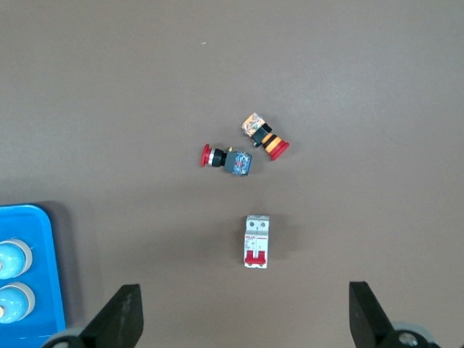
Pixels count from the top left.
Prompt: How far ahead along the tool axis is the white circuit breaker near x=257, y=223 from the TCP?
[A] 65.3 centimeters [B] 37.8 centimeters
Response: B

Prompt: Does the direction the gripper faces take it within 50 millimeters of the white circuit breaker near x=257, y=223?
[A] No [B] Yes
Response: A

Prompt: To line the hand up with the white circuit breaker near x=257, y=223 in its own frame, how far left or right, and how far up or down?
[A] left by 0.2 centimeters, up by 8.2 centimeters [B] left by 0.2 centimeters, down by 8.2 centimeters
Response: B

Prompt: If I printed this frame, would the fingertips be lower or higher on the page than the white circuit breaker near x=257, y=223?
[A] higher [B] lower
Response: B

